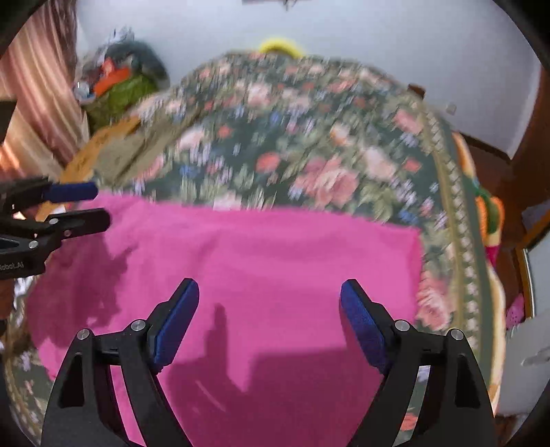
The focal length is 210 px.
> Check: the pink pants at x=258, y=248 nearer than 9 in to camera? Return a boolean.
True
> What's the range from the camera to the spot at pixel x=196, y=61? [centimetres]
~111.1 cm
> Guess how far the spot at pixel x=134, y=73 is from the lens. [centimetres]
~102.3 cm
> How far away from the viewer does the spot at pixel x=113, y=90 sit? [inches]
~35.8 in
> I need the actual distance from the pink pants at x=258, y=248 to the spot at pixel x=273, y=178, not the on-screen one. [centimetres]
~9.4 cm
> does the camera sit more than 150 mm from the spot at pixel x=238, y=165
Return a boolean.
True
